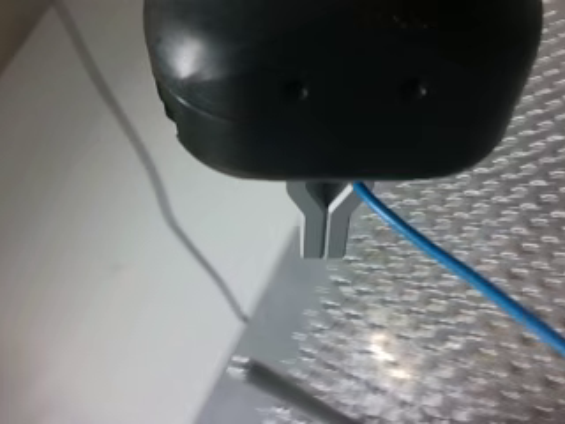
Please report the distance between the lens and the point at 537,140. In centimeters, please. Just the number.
40

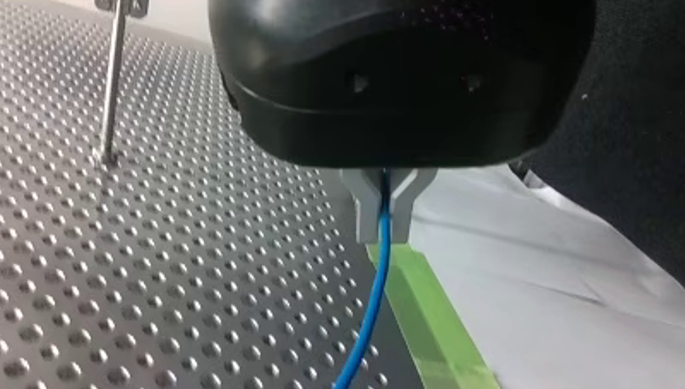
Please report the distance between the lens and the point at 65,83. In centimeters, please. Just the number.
47

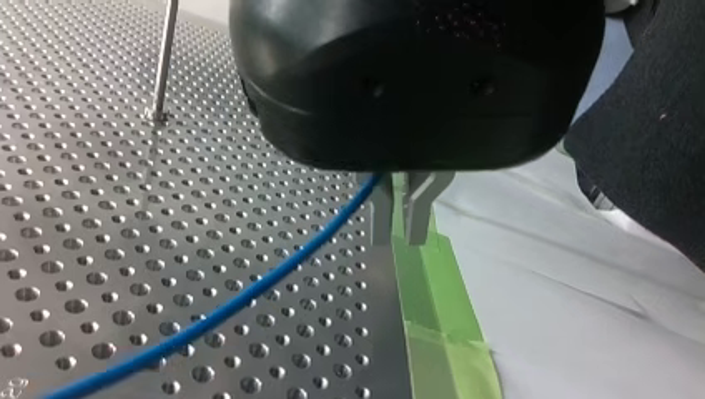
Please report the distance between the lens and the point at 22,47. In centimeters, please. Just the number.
43

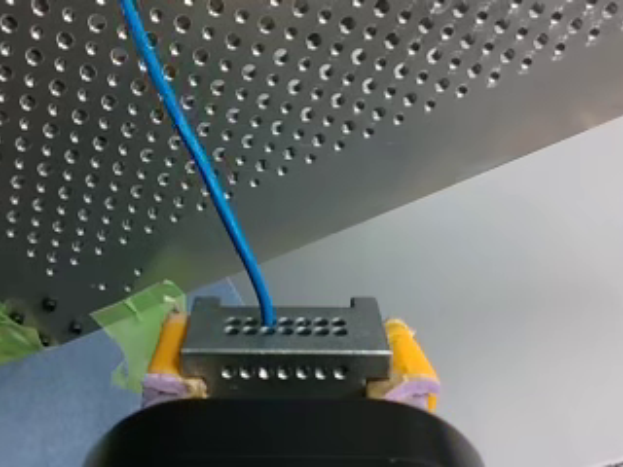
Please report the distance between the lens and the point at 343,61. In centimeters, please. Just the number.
34

